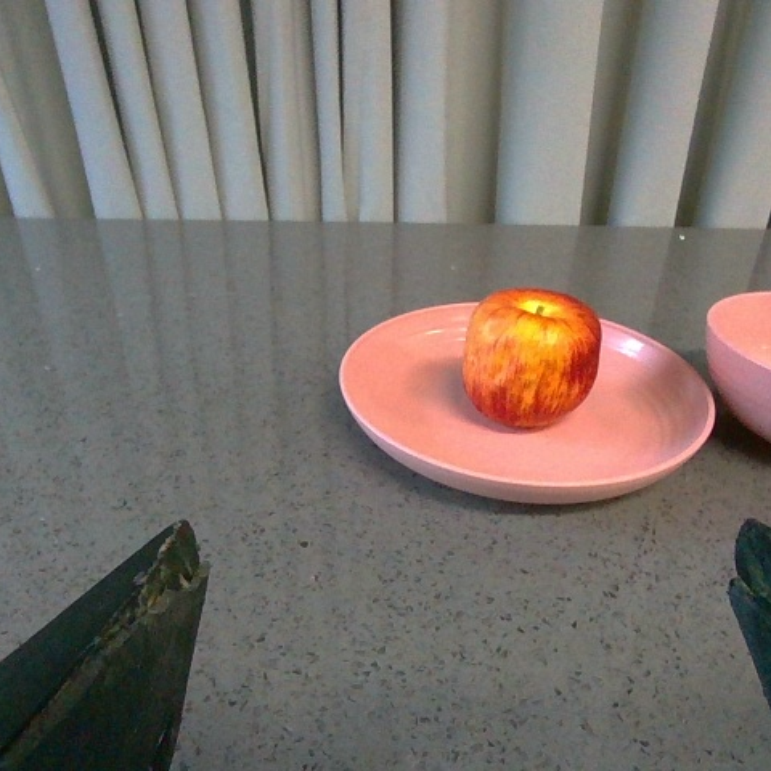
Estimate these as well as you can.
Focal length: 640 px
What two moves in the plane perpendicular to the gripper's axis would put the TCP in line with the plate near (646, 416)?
12.5cm right; 11.3cm down
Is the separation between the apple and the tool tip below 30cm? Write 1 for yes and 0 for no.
1
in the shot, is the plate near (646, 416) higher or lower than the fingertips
higher
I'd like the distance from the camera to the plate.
34.4cm
